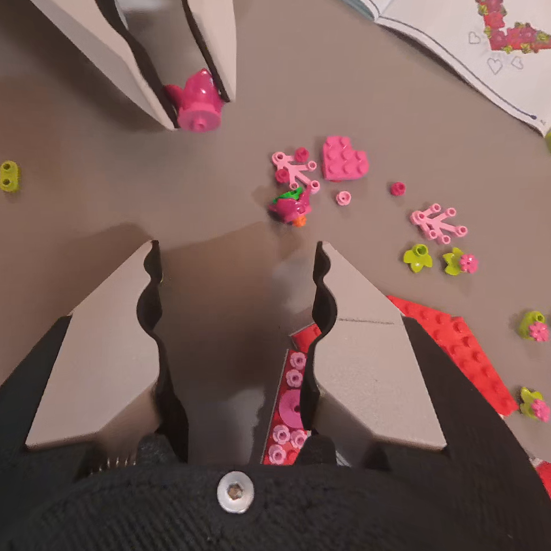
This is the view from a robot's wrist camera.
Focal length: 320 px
Query: Estimate how far from the lens the flower located at (x=198, y=101) is.
Result: approx. 4.1 inches
Query: Let me know the depth of the spot at (x=314, y=140).
Result: approx. 7.1 inches
Query: Is the spot at (x=429, y=67) less than 4 inches from the camera? (yes/no)
Result: no
Query: How far is the spot at (x=346, y=156) from me, looking through this camera?
Result: approx. 6.9 inches
Query: Compare the depth of the spot at (x=536, y=145) and the spot at (x=232, y=362). Which is farther?
Result: the spot at (x=536, y=145)
Query: closest to cam between the spot at (x=232, y=95) and the spot at (x=25, y=150)?
Result: the spot at (x=232, y=95)
Query: Find the real distance, not the image one, between the spot at (x=429, y=67) and the flower located at (x=198, y=101).
Result: approx. 6.8 inches
Query: How far is the spot at (x=314, y=140) away from the spot at (x=232, y=362)?
Result: approx. 5.0 inches
